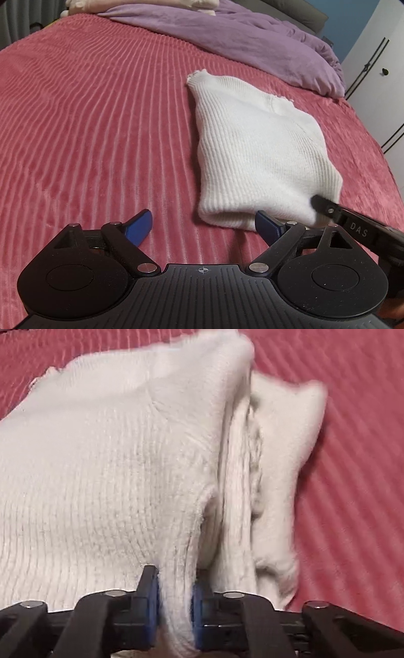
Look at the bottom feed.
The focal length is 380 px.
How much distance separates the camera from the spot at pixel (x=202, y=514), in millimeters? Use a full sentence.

From the lens, the spot at pixel (x=202, y=514) is about 128 mm away.

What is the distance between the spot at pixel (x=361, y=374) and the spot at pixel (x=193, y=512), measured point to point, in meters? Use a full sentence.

Between the spot at pixel (x=361, y=374) and the spot at pixel (x=193, y=512), the distance is 0.233 m.

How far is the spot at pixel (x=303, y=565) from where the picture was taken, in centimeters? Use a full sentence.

The spot at pixel (x=303, y=565) sits 17.9 cm from the camera.

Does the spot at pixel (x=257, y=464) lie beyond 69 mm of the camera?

Yes.

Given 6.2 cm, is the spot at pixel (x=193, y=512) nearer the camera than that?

No.

